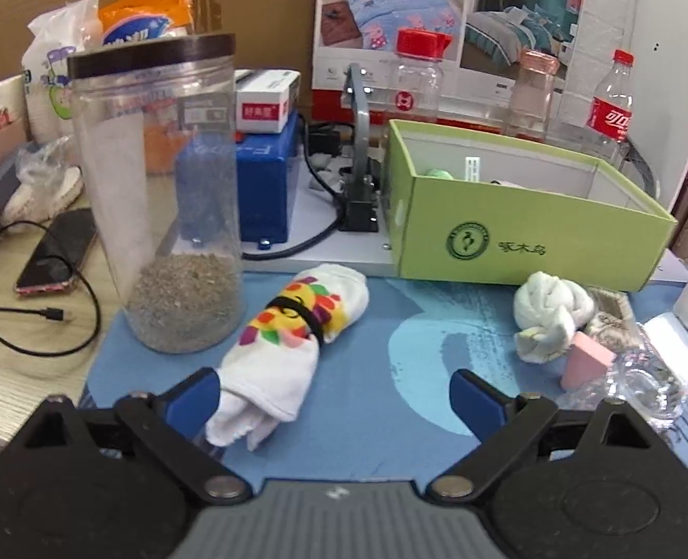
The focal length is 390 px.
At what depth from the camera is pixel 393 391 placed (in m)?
0.241

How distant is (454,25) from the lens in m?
0.437

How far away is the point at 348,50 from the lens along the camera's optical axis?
1.485 ft

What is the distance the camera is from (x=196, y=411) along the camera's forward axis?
110 mm

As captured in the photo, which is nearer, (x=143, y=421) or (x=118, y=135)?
(x=143, y=421)

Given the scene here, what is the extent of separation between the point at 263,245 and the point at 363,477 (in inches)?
8.05

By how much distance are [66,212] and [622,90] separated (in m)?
0.733

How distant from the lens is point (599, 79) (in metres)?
0.494

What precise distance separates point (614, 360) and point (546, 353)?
0.239ft

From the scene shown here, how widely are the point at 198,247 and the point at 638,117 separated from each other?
66.5cm

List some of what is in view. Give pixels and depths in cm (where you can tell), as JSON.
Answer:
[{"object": "knotted white sock", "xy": [550, 311]}, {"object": "green box", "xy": [527, 225], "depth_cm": 27.6}, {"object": "tall clear jar", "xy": [162, 204]}]

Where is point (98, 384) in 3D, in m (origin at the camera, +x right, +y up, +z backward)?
(-0.164, -0.070, -0.215)

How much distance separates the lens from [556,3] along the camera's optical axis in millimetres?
408

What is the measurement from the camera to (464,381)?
0.405 feet

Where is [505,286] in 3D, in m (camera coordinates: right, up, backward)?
(0.147, -0.006, -0.333)

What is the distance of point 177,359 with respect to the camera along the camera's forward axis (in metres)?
0.245

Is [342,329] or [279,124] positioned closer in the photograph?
[342,329]

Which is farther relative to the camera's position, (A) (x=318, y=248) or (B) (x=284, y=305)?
(A) (x=318, y=248)
